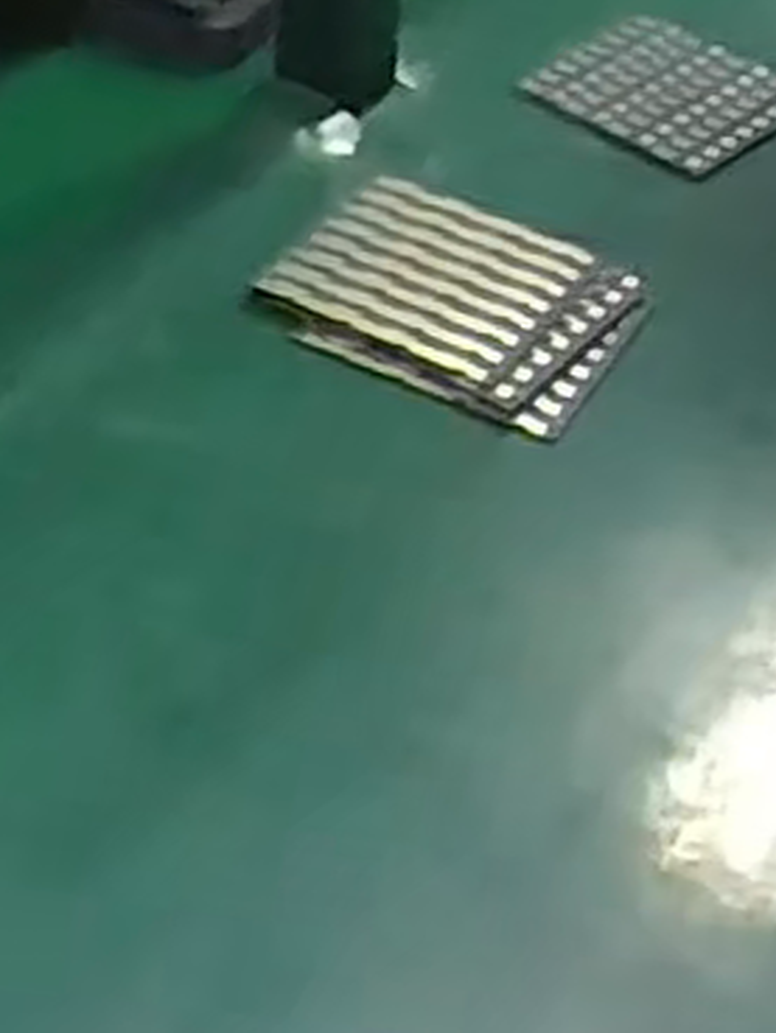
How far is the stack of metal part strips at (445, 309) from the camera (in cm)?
67.9
